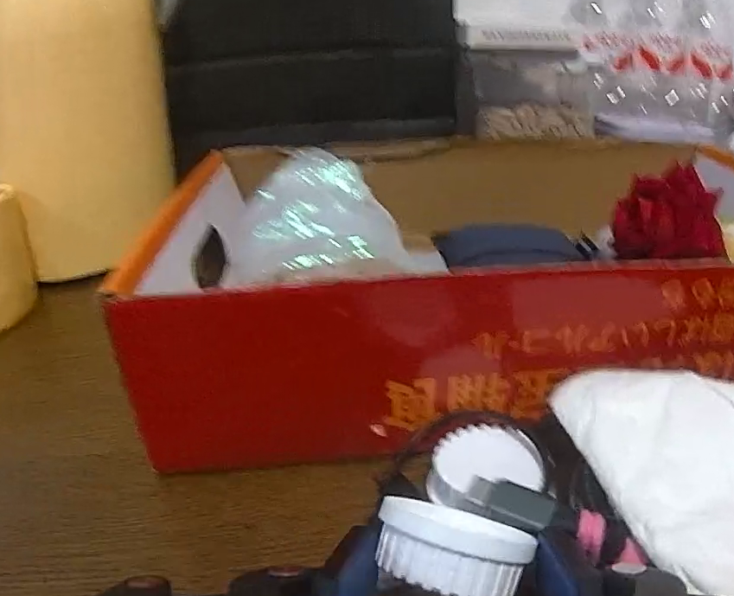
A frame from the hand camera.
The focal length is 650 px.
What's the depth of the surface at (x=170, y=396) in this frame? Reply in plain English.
It's roughly 20.5 centimetres from the lens.
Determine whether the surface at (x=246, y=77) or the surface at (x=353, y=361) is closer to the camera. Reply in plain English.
The surface at (x=353, y=361), by the look of it.
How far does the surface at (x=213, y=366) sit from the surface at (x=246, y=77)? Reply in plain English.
It comes to 38.7 centimetres.
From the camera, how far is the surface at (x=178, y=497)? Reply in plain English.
The camera is 21.2 centimetres from the surface at (x=178, y=497).
